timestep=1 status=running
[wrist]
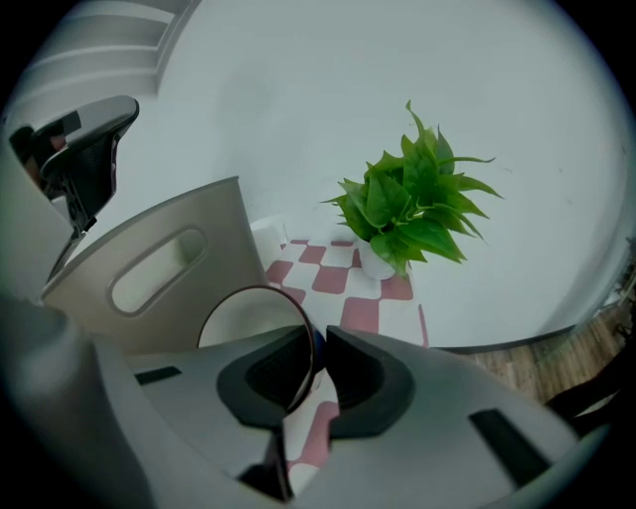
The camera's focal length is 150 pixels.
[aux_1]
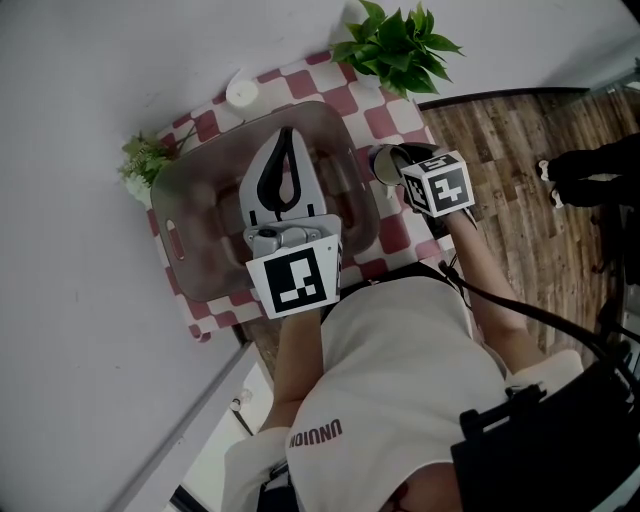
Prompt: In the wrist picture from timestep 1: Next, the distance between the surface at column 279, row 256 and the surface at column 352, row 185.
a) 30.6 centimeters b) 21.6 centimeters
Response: a

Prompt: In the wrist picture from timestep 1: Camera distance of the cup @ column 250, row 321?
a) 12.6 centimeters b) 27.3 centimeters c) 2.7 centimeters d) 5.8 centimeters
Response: a

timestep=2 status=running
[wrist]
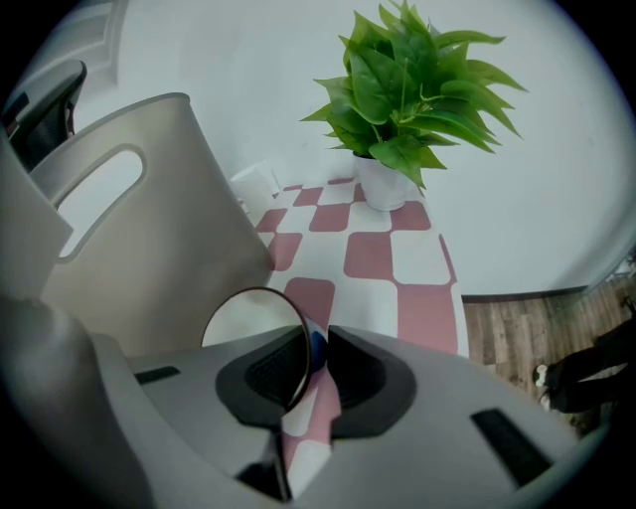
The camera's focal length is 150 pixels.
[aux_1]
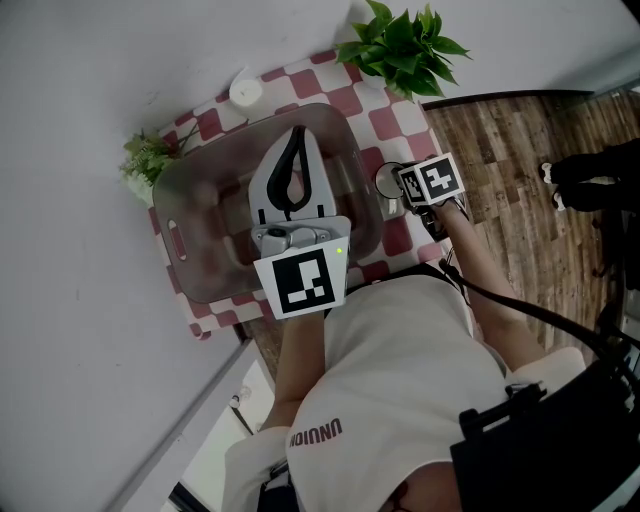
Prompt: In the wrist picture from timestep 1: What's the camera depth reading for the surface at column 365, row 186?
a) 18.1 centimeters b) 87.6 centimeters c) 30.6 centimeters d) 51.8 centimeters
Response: a

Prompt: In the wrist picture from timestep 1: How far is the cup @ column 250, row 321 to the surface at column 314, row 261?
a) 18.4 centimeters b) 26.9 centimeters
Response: b

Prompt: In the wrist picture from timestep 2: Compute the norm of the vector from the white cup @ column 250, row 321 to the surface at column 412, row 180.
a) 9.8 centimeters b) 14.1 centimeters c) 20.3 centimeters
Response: c

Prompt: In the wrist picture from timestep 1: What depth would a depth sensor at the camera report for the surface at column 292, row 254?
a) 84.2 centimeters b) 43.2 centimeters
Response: b

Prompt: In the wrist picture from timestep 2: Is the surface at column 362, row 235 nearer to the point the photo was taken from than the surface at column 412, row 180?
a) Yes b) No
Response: b

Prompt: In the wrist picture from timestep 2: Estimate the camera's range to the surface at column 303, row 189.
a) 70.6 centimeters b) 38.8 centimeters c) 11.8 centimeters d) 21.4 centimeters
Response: b

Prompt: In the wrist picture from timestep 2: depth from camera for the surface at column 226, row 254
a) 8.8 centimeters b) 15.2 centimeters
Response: b

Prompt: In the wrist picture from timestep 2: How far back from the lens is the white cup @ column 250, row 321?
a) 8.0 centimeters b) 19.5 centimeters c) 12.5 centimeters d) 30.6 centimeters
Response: c

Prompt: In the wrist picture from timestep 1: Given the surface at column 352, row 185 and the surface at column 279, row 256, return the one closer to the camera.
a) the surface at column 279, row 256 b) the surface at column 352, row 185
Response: b

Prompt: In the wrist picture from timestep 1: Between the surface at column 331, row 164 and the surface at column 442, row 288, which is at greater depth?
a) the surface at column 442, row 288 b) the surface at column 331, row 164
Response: a

